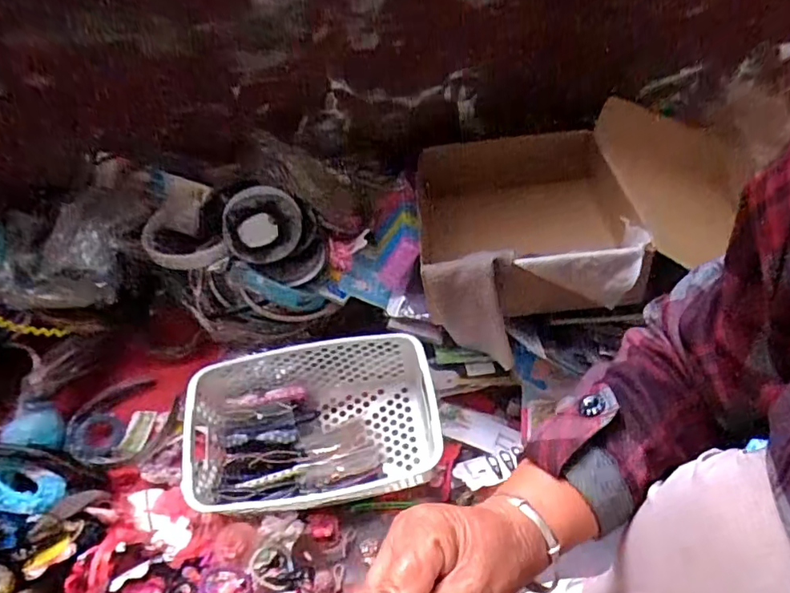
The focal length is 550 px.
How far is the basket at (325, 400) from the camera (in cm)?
69.0
